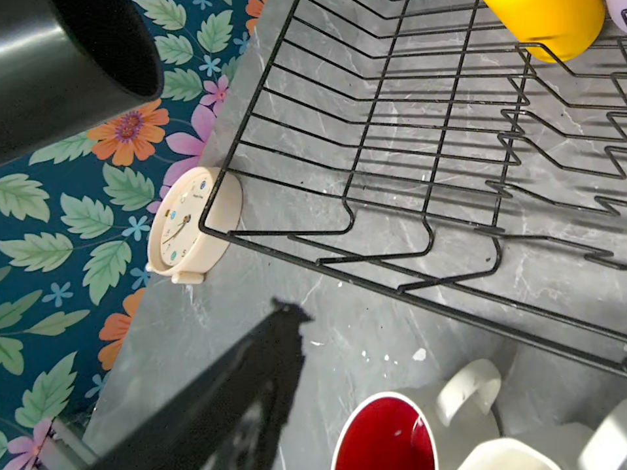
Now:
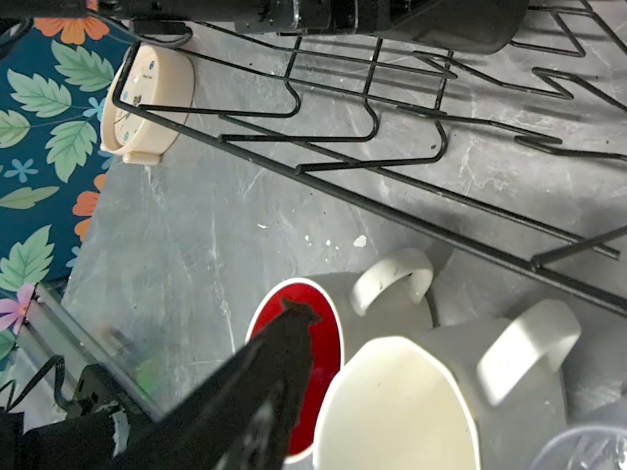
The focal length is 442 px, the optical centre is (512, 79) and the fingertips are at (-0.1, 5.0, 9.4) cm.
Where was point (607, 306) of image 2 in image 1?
out of view
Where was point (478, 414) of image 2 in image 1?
out of view
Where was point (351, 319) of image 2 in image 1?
[439, 429]
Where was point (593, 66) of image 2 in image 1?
out of view
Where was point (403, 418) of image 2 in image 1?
out of view
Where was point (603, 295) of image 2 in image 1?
out of view
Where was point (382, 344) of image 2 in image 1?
[488, 447]
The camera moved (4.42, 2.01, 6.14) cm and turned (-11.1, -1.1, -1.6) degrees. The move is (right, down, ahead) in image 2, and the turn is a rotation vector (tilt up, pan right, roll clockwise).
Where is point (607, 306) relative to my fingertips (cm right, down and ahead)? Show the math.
Same point in image 1: out of view, so can't triangulate
Estimated depth ≈ 14.2 cm
Right of the camera ≈ 3.0 cm
Down from the camera ≈ 6.9 cm
From the fingertips = (right, down, depth) − fingertips = (3.0, 6.9, 14.2) − (-0.1, 5.0, 9.4) = (3.1, 1.9, 4.8) cm
Between the fingers? no
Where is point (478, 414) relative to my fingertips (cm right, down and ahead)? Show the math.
Same point in image 1: out of view, so can't triangulate
Estimated depth ≈ 15.9 cm
Right of the camera ≈ -1.3 cm
Down from the camera ≈ 11.4 cm
From the fingertips = (right, down, depth) − fingertips = (-1.3, 11.4, 15.9) − (-0.1, 5.0, 9.4) = (-1.2, 6.4, 6.5) cm
Between the fingers? no
